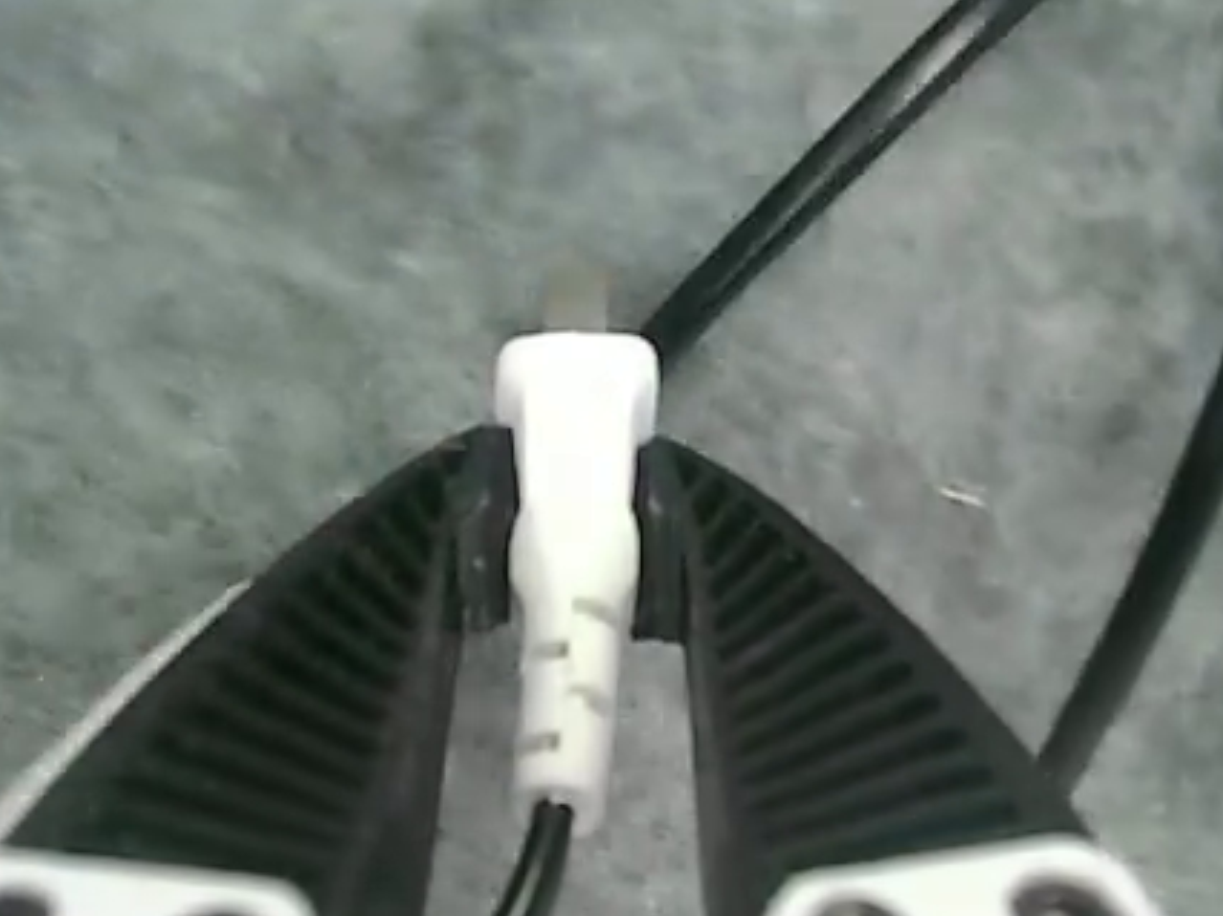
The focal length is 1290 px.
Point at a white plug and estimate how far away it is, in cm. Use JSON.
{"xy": [572, 394], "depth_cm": 12.5}
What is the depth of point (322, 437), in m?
0.140
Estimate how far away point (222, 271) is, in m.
0.132
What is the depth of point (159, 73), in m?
0.124
